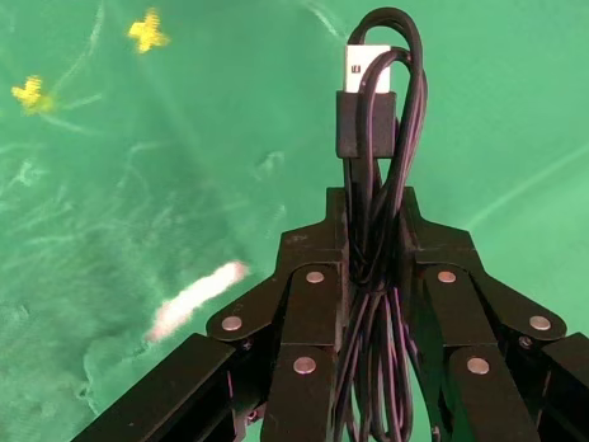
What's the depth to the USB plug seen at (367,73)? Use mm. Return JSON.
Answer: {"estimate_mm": 140}
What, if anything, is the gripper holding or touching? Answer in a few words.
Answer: A bundled dark USB cable.
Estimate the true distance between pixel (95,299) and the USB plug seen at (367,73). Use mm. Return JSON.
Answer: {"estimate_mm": 156}
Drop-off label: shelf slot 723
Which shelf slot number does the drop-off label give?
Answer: The label gives shelf slot 723.
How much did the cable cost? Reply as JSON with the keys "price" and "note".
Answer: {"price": null, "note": "The photo can't show what the cable cost."}
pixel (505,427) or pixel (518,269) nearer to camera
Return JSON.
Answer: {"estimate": "pixel (505,427)"}
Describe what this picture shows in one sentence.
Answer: A black robot gripper holds a bundled dark cable with a USB plug above a scuffed green surface that has two small yellow marks on it.
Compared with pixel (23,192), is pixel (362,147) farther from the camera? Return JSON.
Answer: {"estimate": false}
